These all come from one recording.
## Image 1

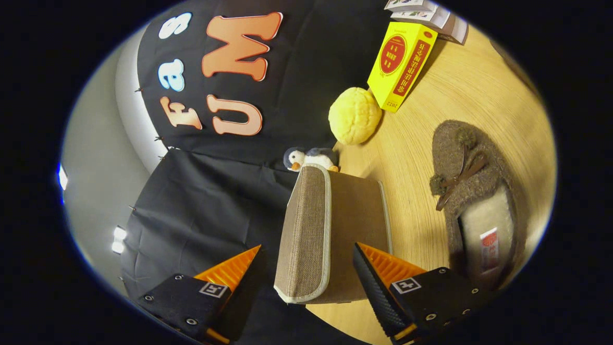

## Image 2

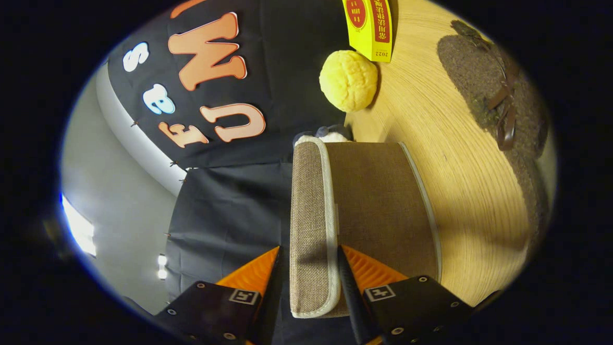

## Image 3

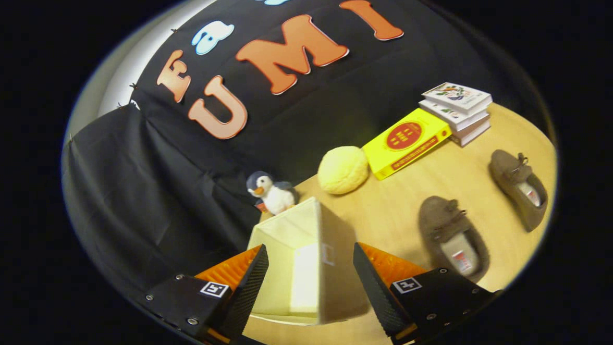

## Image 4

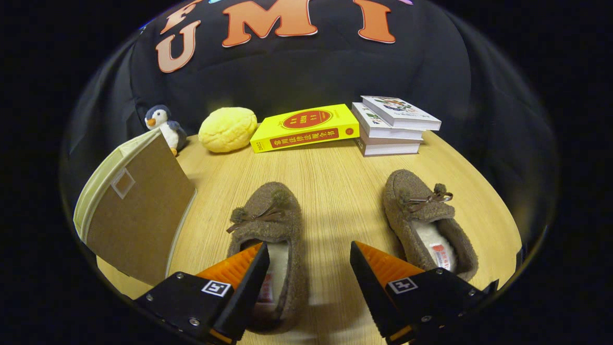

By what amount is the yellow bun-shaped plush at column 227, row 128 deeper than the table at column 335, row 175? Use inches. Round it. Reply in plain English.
2 inches behind.

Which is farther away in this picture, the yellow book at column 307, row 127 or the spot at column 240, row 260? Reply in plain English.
The yellow book at column 307, row 127 is more distant.

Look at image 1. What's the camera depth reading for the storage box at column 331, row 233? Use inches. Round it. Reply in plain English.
The storage box at column 331, row 233 sits about 9 inches away.

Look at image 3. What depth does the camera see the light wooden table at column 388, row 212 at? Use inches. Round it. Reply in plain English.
Around 14 inches.

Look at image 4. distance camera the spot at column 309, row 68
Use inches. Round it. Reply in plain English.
Close to 21 inches.

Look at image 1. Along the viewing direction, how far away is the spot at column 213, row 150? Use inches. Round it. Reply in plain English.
Around 43 inches.

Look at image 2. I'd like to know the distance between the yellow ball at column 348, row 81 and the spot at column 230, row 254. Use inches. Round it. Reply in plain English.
roughly 42 inches

